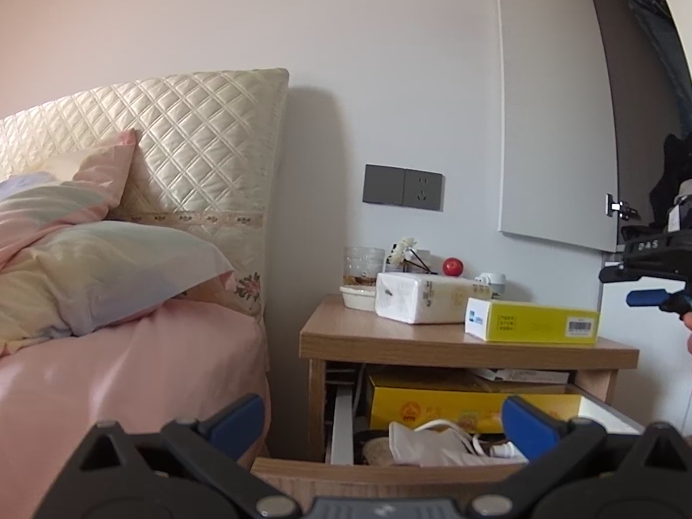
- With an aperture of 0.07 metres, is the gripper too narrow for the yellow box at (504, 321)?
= no
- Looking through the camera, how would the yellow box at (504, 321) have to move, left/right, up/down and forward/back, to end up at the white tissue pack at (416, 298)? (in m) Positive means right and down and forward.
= -0.088, -0.025, 0.063
